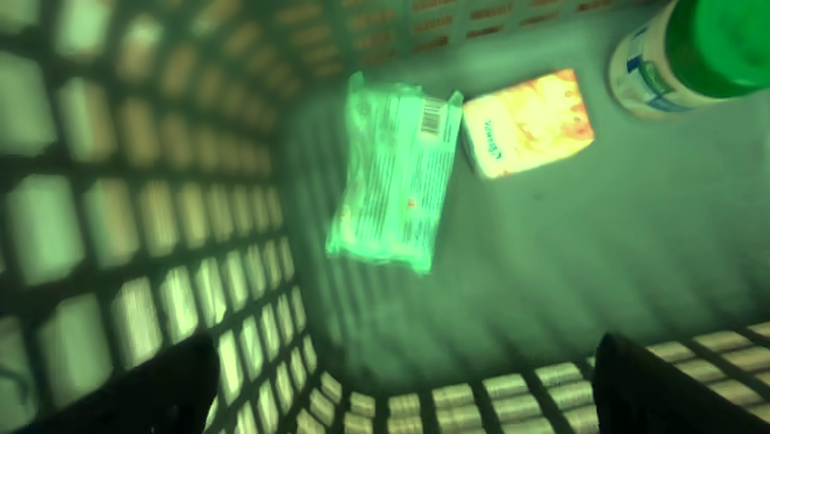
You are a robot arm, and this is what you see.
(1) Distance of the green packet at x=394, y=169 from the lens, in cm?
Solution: 26.1
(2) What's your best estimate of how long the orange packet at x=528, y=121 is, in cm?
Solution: 7.9
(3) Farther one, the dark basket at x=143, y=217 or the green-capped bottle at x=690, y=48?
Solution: green-capped bottle
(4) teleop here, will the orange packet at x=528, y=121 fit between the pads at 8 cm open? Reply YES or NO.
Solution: YES
